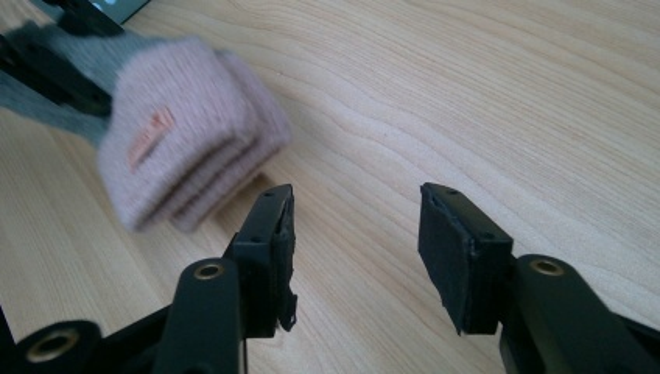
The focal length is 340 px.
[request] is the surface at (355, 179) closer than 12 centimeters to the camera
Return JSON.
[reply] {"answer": false}
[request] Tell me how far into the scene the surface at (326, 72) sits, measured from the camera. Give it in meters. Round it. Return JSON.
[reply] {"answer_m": 0.23}
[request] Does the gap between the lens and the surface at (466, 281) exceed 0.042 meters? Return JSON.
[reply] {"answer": true}
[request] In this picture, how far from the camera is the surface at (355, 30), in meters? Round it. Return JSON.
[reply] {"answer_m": 0.24}
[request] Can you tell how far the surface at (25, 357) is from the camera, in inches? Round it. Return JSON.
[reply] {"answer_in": 2}
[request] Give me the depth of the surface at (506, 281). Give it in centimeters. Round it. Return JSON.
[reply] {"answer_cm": 7}
